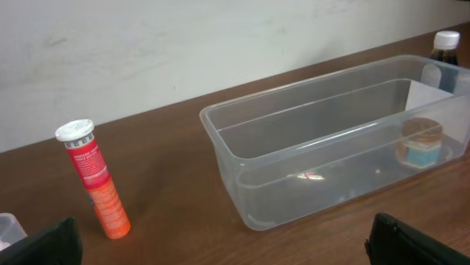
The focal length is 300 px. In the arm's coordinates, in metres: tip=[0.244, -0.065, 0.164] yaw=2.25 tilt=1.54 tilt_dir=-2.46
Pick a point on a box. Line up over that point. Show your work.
Box: pixel (325, 162)
Spot straight below the gripper: below the picture
Error right in the picture ≈ 0.083 m
Error up in the picture ≈ 0.175 m
Picture right, in the arm's axes = (cos(yaw), sin(yaw)) = (cos(2.25), sin(2.25)) = (-0.628, 0.778)
Picture up, in the arm's axes = (-sin(yaw), cos(yaw)) = (-0.778, -0.628)
Move = error right × picture right + error up × picture up = 0.083 × (-0.628, 0.778) + 0.175 × (-0.778, -0.628) = (-0.188, -0.045) m
Goal = tip + move = (0.244, -0.065) + (-0.188, -0.045) = (0.056, -0.110) m
Distance to move = √((-0.188)² + (-0.045)²) = 0.193 m
Already lined up (within 0.02 m)? 0.193 ≥ 0.02, so no
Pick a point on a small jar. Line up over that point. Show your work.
Small jar: pixel (420, 143)
Spot straight below the gripper: below the picture
Error right in the picture ≈ 0.202 m
Error up in the picture ≈ 0.217 m
Picture right, in the arm's axes = (cos(yaw), sin(yaw)) = (cos(2.25), sin(2.25)) = (-0.628, 0.778)
Picture up, in the arm's axes = (-sin(yaw), cos(yaw)) = (-0.778, -0.628)
Move = error right × picture right + error up × picture up = 0.202 × (-0.628, 0.778) + 0.217 × (-0.778, -0.628) = (-0.296, 0.021) m
Goal = tip + move = (0.244, -0.065) + (-0.296, 0.021) = (-0.052, -0.044) m
Distance to move = √((-0.296)² + 0.021²) = 0.297 m
Already lined up (within 0.02 m)? 0.297 ≥ 0.02, so no
